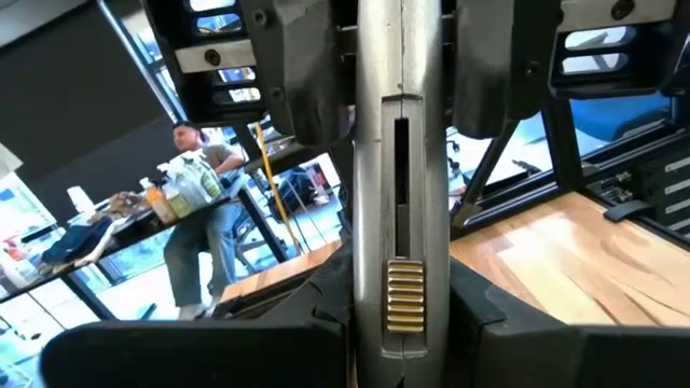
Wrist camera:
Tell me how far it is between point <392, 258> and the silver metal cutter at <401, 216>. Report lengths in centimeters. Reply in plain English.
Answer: It comes to 0.9 centimetres.
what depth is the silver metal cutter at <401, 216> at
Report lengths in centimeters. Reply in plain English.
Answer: Roughly 7.2 centimetres.
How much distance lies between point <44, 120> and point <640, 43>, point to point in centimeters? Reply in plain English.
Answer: 408.3 centimetres or so.
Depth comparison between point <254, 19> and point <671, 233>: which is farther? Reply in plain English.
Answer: It's point <671, 233>.
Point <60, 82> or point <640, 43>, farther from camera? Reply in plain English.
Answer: Probably point <60, 82>.
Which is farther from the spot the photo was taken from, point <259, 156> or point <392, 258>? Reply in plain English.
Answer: Point <259, 156> is further.
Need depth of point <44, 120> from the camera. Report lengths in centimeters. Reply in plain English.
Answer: Estimated at 304.5 centimetres.
